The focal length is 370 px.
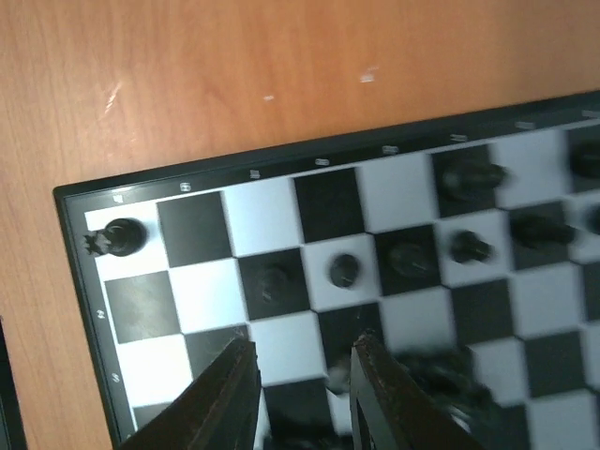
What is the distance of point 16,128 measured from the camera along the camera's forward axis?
0.590 feet

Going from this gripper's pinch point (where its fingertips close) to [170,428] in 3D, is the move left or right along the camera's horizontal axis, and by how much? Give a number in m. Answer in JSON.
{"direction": "left", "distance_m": 0.020}

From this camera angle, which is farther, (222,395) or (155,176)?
(155,176)

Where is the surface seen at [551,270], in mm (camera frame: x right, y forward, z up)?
(119, 172, -22)

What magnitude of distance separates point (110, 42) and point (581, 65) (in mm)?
234

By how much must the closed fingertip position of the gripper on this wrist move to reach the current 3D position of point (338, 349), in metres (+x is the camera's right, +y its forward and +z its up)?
(0.017, 0.078, -0.025)

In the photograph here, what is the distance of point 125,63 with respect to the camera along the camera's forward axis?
178 millimetres

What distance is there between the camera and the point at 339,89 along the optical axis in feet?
0.593

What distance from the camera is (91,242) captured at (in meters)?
0.142

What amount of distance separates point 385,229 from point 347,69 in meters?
0.081

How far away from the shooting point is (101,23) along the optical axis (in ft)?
0.580

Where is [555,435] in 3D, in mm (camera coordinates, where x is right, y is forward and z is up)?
(125, 179, -104)

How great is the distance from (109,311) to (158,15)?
144 millimetres

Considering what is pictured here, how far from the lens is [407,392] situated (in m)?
0.063

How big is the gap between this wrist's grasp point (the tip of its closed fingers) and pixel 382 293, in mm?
85

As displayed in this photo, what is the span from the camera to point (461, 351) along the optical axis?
16.6cm

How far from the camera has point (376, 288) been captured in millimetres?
171

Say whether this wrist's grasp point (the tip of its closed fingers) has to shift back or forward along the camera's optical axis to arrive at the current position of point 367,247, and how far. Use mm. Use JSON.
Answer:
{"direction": "forward", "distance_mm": 74}

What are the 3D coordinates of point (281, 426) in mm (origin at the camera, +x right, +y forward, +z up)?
(-9, 176, -98)

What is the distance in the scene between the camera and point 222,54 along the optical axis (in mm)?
179

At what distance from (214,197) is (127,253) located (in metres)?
0.046

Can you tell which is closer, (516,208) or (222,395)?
(222,395)

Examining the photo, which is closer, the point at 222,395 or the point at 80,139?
the point at 222,395

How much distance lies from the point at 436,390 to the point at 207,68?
190 millimetres

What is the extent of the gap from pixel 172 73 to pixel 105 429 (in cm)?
18.8
